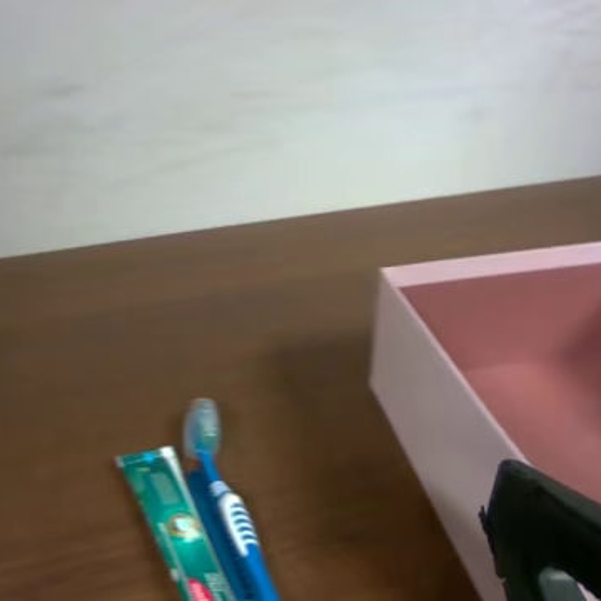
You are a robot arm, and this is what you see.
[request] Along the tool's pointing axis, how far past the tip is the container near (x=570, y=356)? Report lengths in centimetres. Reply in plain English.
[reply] Depth-wise, along the approach, the container near (x=570, y=356) lies in front of the fingers by 26.1 cm.
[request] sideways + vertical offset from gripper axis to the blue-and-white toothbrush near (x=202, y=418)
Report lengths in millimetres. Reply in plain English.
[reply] To center the blue-and-white toothbrush near (x=202, y=418) on the tool axis, the gripper moves 18 mm to the left and 136 mm down.
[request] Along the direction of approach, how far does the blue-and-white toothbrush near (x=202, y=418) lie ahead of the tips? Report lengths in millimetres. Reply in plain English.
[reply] The approach-axis offset between the TCP and the blue-and-white toothbrush near (x=202, y=418) is 194 mm.
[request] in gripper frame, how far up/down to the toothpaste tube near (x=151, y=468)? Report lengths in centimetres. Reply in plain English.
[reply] The TCP, moving up or down in the tool frame to center on the toothpaste tube near (x=151, y=468), needs to go 15.2 cm down.
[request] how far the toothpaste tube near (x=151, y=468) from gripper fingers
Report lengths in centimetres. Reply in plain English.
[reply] Distance from the claw tips to the toothpaste tube near (x=151, y=468) is estimated at 23.1 cm.
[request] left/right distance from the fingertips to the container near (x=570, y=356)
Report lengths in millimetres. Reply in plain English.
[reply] The lateral move that lines the hand up with the container near (x=570, y=356) is 244 mm to the right.
